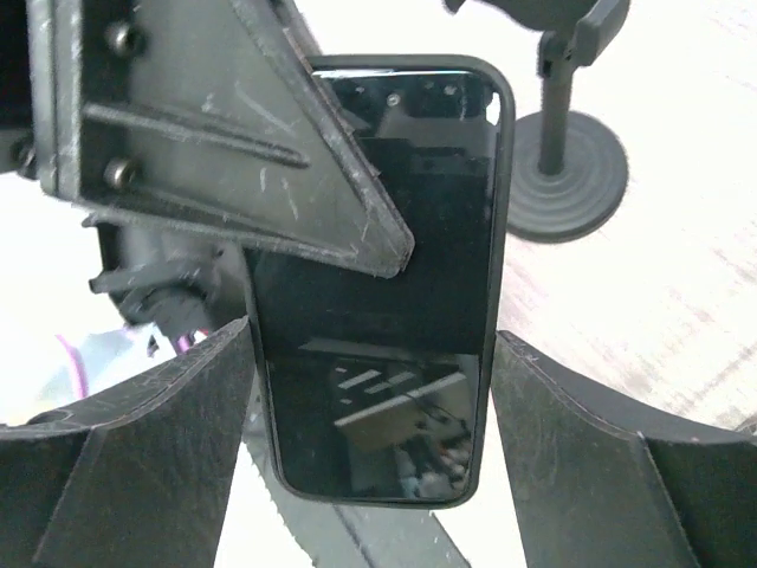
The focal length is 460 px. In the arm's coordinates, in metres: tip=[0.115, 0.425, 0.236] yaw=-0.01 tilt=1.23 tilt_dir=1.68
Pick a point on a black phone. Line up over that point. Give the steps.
Black phone: at (374, 366)
Where the gripper would land: (371, 339)
Error right in the image ≈ 0.001 m
Error up in the image ≈ -0.009 m
Image right, in the arm's axes = (cos(yaw), sin(yaw)) = (cos(-0.01), sin(-0.01)) = (1.000, -0.010)
Image up, in the arm's axes = (-sin(yaw), cos(yaw)) = (0.010, 1.000)
Move = error right × image right + error up × image up = 0.001 × (1.000, -0.010) + (-0.009) × (0.010, 1.000) = (0.001, -0.009) m
New position = tip + move = (0.115, 0.425) + (0.001, -0.009) = (0.116, 0.416) m
Length of the move = √(0.001² + (-0.009)²) = 0.009 m
Lined up to begin with (within 0.02 m)? 0.009 < 0.02, so yes
